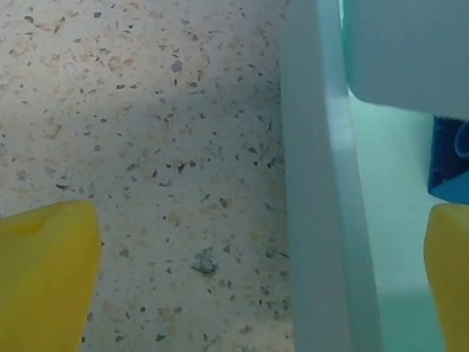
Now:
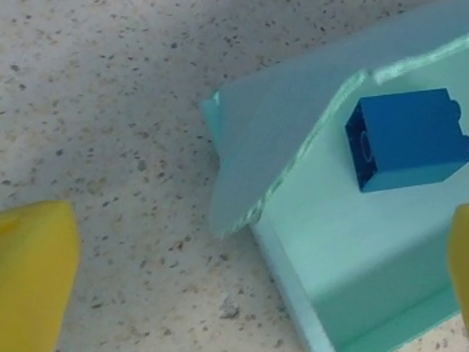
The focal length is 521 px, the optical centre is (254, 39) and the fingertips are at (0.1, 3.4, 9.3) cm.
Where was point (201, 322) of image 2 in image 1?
[167, 261]
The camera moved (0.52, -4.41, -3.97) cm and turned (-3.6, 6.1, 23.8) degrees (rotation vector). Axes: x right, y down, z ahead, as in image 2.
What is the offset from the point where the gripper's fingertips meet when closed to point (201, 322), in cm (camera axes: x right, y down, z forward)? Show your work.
In image 1: (167, 261)
Lens distortion: small
With the camera's turn undone = (167, 261) rotated by (3.6, -6.1, -23.8) degrees = (204, 254)
Shift in y = 254 - 322 = -68 px
Pixels from centre = 254 - 39 = 215 px
Depth = (focal length * move down - pixels from centre * move ahead) / shift = (521 * (-4.41) - 215 * (-3.97)) / (-68) = (-2297.61 - (-853.55)) / (-68) = -1444.06 / (-68) = 21.2 cm
Right of the camera = (x - centre x) * depth / focal length = (201 - 254) * 21.2 / 521 = -2.2 cm
Down from the camera = (y - centre y) * depth / focal length = (322 - 39) * 21.2 / 521 = 11.5 cm
From the fingertips = (right, down, depth) - fingertips = (-2.2, 11.5, 21.2) - (0.1, 3.4, 9.3) = (-2.3, 8.1, 11.9) cm
If I closed now, would that point be between the fingertips? no
